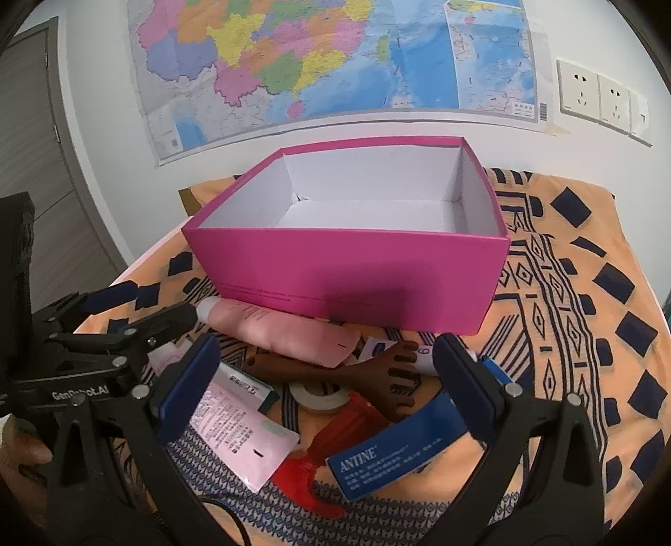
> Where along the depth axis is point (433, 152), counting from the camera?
31.8 centimetres, roughly.
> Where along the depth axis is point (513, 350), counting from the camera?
16.8 centimetres, roughly.
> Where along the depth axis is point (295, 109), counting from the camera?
39.9 centimetres, roughly.
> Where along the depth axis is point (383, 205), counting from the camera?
38.9 centimetres, roughly.
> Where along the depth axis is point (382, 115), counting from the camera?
35.4 centimetres, roughly.
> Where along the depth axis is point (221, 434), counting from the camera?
13.3 centimetres, roughly.
